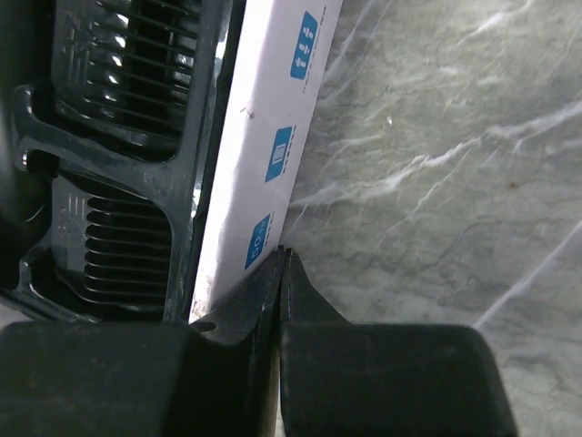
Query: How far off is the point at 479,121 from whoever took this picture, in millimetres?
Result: 117 mm
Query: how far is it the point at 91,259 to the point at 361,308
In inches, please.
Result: 4.1 in
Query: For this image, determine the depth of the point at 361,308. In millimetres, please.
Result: 148 mm
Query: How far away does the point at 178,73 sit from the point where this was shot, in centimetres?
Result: 10.3 cm
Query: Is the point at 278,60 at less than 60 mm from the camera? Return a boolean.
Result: false
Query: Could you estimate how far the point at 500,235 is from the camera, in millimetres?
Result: 125 mm
